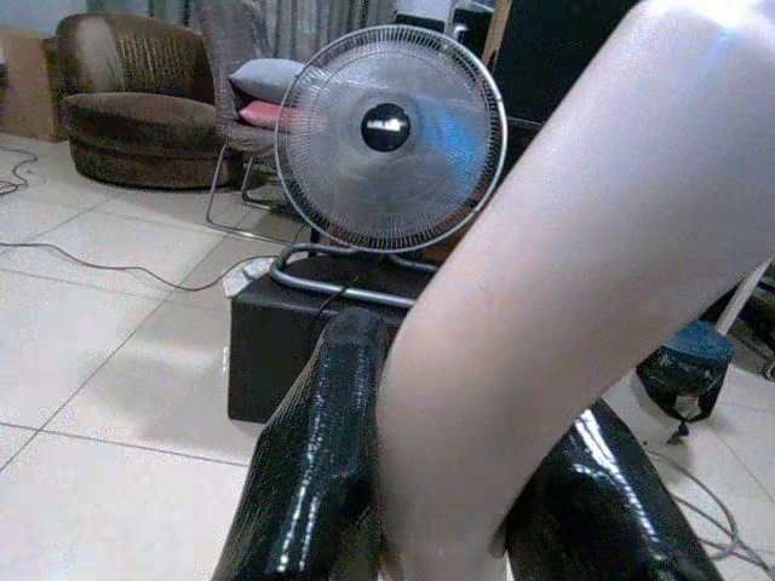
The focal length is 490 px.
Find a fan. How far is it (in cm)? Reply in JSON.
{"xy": [389, 138], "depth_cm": 86.7}
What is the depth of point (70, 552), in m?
0.719
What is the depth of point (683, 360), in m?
1.014
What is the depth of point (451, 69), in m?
0.877
